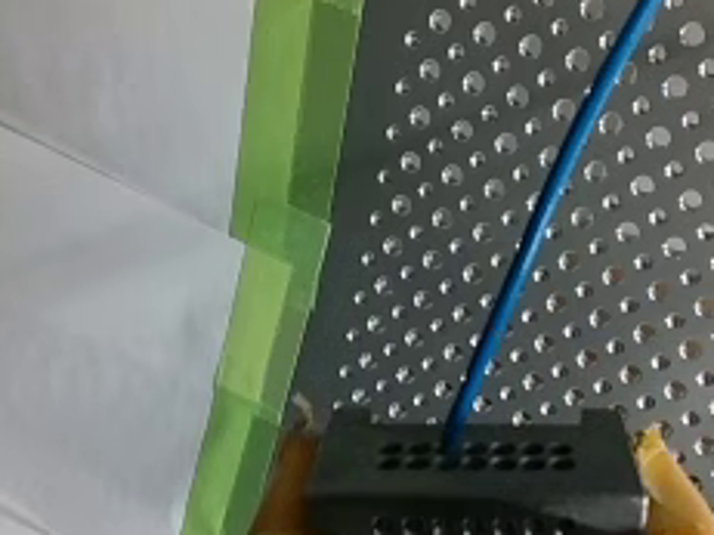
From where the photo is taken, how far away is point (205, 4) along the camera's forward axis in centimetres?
43.7

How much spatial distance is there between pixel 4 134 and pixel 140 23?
0.109 metres

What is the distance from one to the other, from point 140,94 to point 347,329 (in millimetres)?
149

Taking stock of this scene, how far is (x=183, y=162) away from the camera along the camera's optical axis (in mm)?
465

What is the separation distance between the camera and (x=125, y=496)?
0.550 meters

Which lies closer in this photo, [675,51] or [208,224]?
[675,51]

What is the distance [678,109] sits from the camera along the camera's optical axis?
35.8 cm

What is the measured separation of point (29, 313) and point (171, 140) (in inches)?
6.02

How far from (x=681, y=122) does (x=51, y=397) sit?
1.273ft

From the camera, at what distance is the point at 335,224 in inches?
17.18

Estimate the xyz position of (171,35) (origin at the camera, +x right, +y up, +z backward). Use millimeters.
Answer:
(-84, 106, -449)

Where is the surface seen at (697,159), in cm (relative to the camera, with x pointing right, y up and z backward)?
(13.4, 4.3, -35.9)

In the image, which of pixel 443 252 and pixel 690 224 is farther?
pixel 443 252

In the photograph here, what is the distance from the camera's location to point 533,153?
387mm

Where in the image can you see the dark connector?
[477, 471]

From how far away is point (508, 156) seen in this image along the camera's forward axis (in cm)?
39.2

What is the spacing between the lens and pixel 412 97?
404mm
